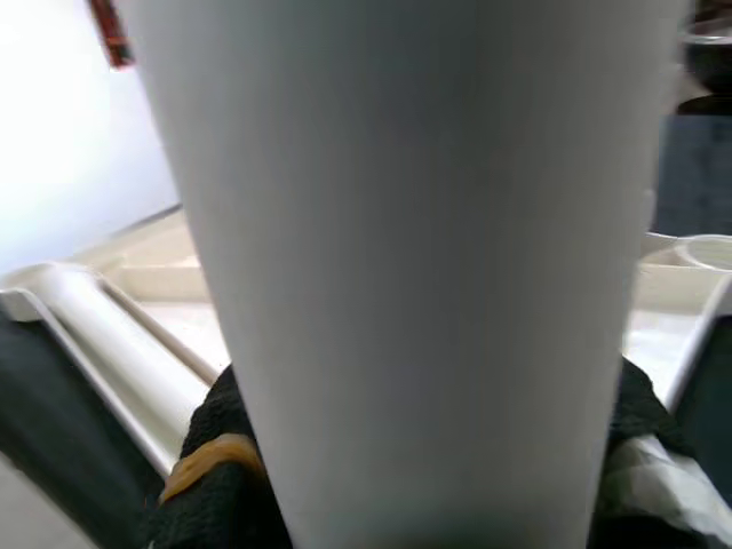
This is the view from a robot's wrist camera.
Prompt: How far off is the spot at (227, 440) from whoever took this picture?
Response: around 6.1 cm

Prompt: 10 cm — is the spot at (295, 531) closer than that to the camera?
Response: yes

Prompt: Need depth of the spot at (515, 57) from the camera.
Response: around 4.3 cm

